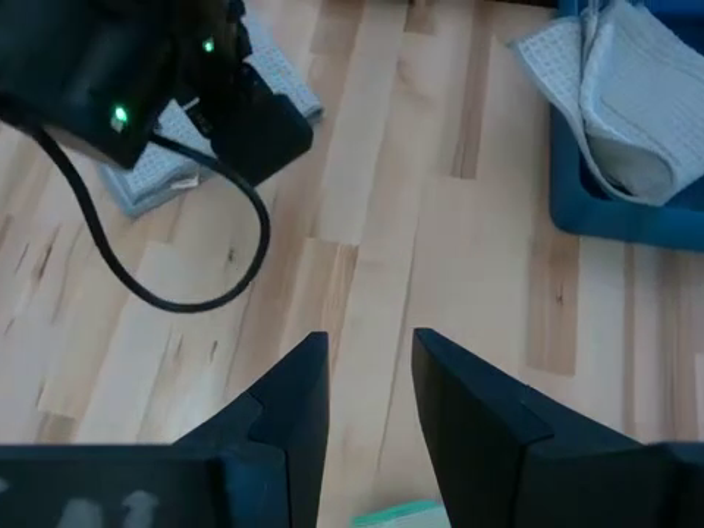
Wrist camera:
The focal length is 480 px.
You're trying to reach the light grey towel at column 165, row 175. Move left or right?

Left!

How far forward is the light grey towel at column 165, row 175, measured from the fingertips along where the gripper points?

31.9 centimeters more.

